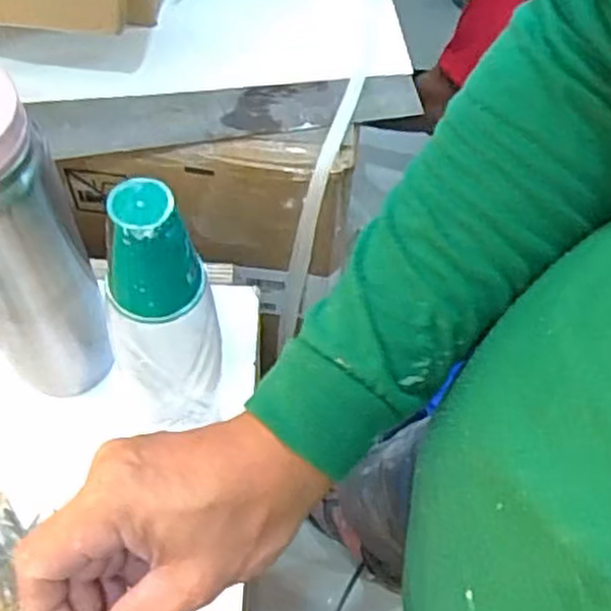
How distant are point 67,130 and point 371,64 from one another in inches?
11.14

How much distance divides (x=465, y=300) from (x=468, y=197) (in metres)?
0.044

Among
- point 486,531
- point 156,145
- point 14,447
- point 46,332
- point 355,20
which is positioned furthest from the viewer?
point 355,20

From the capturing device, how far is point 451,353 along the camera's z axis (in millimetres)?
334

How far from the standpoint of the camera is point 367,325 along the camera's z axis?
1.064ft

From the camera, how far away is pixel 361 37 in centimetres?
68.6

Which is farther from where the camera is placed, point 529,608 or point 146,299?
point 146,299

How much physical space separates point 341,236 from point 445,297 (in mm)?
331

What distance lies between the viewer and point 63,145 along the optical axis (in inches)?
22.34

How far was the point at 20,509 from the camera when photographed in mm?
475

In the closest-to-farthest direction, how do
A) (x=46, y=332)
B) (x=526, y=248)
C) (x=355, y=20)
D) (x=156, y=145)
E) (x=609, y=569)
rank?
(x=609, y=569) → (x=526, y=248) → (x=46, y=332) → (x=156, y=145) → (x=355, y=20)

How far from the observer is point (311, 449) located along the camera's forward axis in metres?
0.316

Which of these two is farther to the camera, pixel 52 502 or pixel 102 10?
pixel 102 10

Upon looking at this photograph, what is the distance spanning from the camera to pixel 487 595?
0.877 feet

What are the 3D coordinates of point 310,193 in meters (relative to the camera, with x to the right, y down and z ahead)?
(0.003, -0.088, 0.597)

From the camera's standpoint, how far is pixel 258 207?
0.625 meters

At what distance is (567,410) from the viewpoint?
0.251 m

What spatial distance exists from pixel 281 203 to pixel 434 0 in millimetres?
1648

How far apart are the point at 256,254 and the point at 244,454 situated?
38.9 centimetres

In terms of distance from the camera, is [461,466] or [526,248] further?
[526,248]

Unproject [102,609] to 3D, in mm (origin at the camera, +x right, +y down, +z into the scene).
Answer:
(-90, 135, 318)

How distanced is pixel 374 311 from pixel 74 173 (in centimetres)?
38.3

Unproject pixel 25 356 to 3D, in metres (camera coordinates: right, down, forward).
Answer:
(-0.177, 0.032, 0.458)
